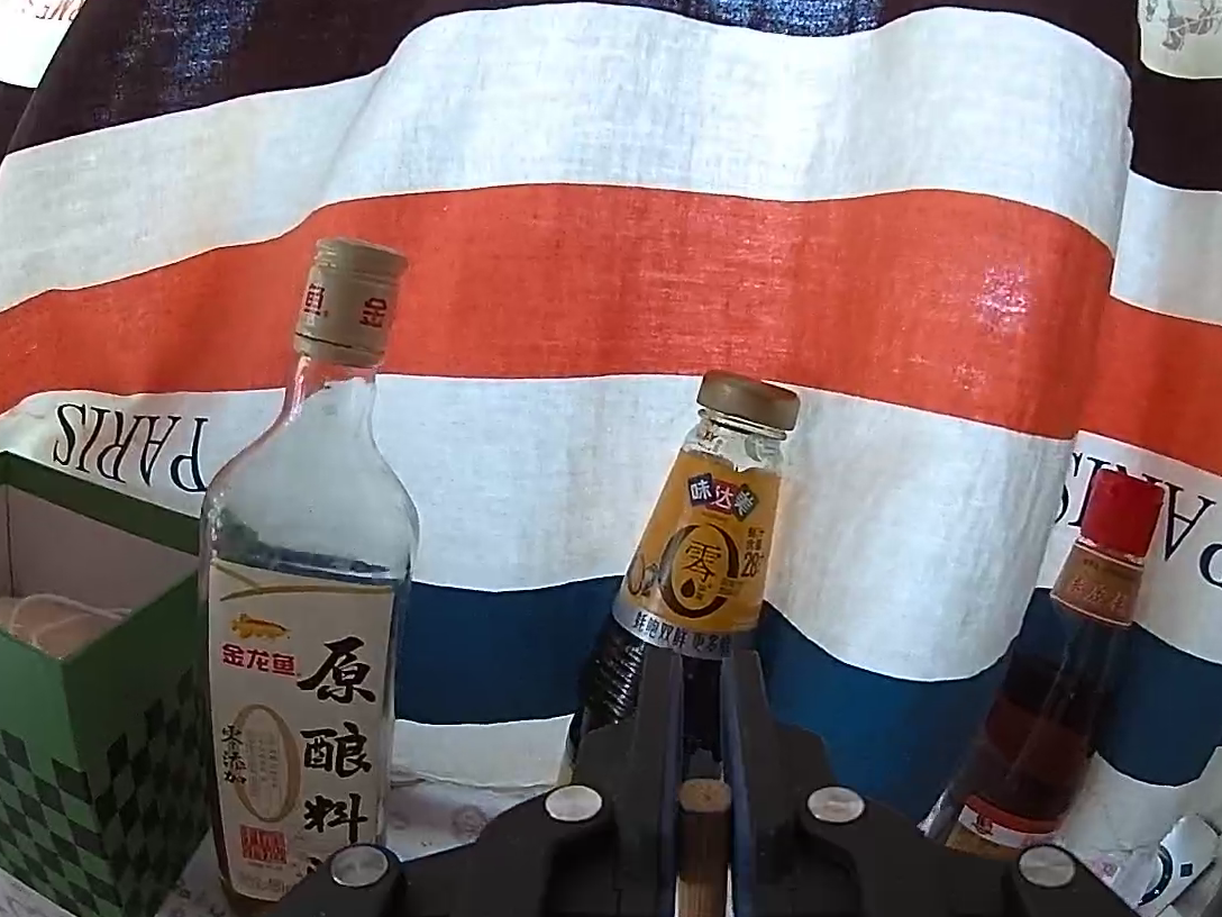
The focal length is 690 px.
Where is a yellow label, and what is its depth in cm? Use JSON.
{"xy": [692, 590], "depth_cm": 21.4}
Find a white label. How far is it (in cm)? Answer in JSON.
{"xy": [299, 651], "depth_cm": 17.6}
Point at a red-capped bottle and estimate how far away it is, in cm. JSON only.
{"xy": [1022, 772], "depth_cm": 26.6}
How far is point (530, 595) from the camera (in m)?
0.24
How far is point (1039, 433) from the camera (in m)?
0.18
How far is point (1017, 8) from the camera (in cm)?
15.4
